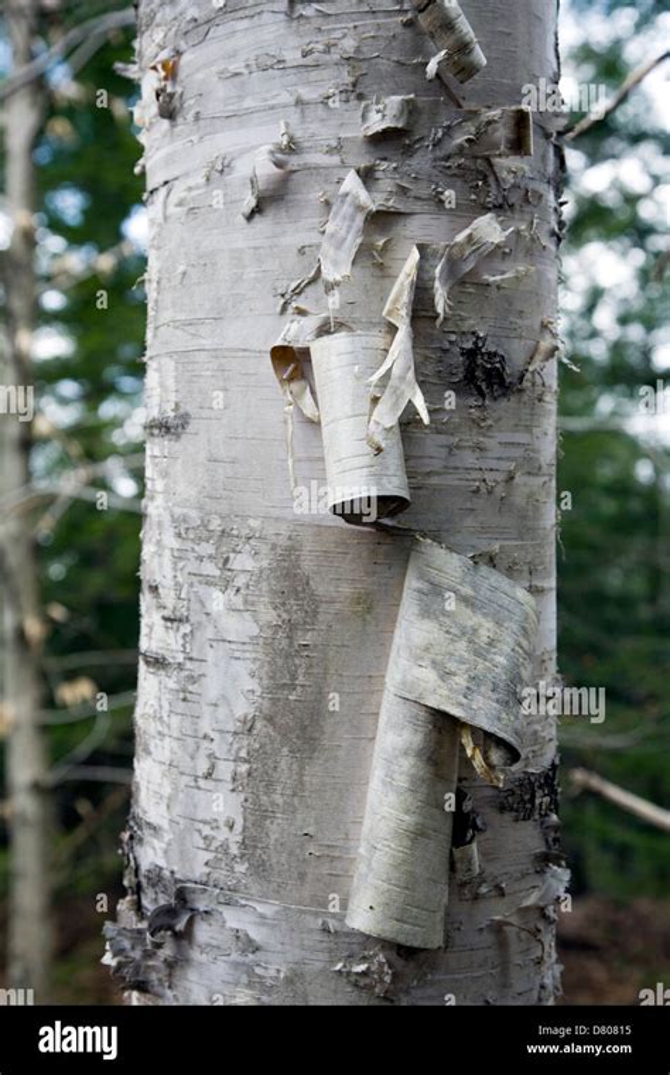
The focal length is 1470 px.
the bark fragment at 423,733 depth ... 91.7 centimetres
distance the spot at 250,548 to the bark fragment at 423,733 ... 16.6 centimetres
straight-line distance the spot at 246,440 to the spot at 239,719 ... 18.3 centimetres
